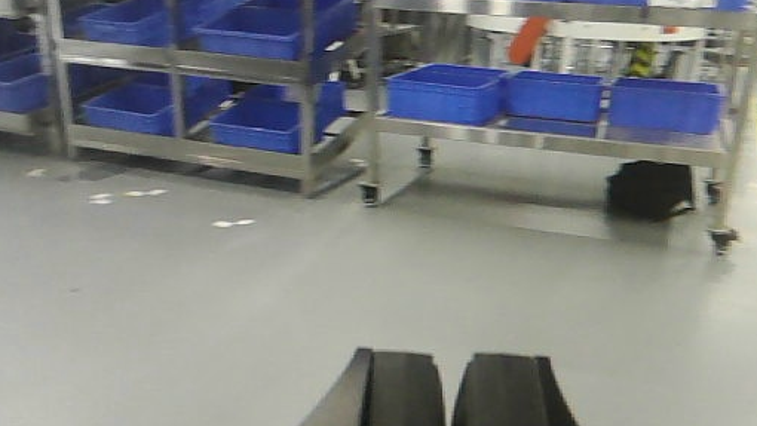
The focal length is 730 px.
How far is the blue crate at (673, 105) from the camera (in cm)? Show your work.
True span ≈ 43.3 cm
Edges: (610, 99), (722, 110)
Apparent span = √((722 - 610)² + (110 - 99)²) = 113 px
Depth = focal length × true span / apparent span = 730 × 43.3 / 113 = 279.7 cm
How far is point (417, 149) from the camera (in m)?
3.918
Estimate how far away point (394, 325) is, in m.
2.095
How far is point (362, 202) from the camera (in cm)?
312.8
